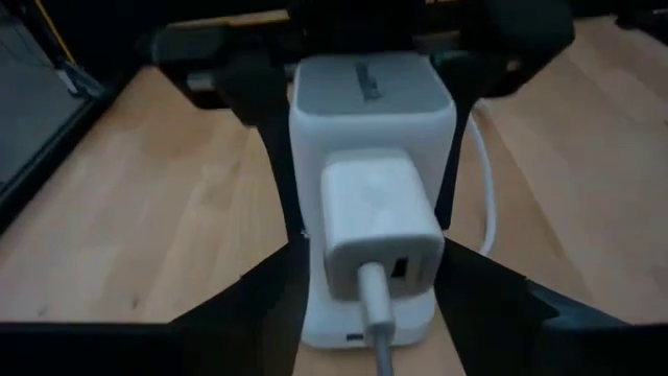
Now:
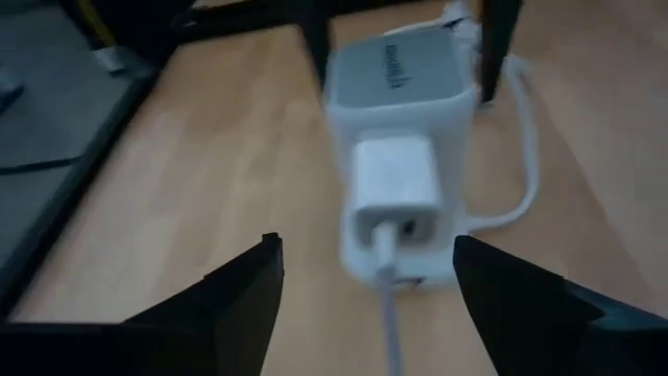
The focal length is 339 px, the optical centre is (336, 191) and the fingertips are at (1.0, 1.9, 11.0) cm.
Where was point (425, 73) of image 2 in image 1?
[403, 88]
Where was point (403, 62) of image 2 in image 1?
[377, 77]
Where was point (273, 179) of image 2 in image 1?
[229, 212]
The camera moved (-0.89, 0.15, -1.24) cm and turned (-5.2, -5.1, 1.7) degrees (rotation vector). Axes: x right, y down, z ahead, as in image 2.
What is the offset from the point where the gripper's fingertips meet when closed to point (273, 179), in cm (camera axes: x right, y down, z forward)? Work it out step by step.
In image 1: (229, 212)
Lens distortion: small, but the point shifts too little to triangulate reliably
Depth ≈ 33.1 cm
Right of the camera = (x − centre x) × depth ÷ focal length = (273 − 336) × 33.1 ÷ 339 = -6.2 cm
Down from the camera = (y − centre y) × depth ÷ focal length = (179 − 191) × 33.1 ÷ 339 = -1.2 cm
Offset = (right, down, depth) − fingertips = (-6.2, -1.2, 33.1) − (1.0, 1.9, 11.0) = (-7.2, -3.1, 22.1) cm
Would closing now pinch that exact spot? no
